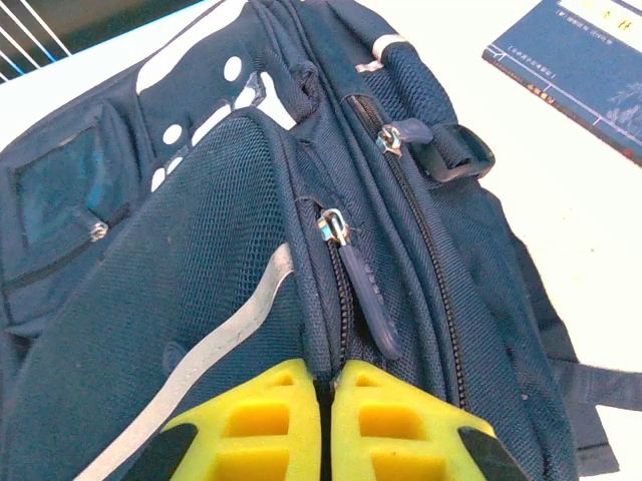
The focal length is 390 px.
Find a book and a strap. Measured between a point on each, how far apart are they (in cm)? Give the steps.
Book: at (574, 50), depth ~ 34.8 cm
Strap: at (587, 385), depth ~ 25.7 cm
Offset in the image plane ~ 27.2 cm
Depth offset = 34.8 - 25.7 = 9.1 cm
Straight-line distance = sqrt(offset in the image plane**2 + depth offset**2) = sqrt(27.2**2 + 9.1**2) = 28.7 cm
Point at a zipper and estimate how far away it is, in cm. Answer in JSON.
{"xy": [32, 278], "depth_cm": 30.4}
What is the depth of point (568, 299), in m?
0.279
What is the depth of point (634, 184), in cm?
30.4
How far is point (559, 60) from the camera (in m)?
0.346
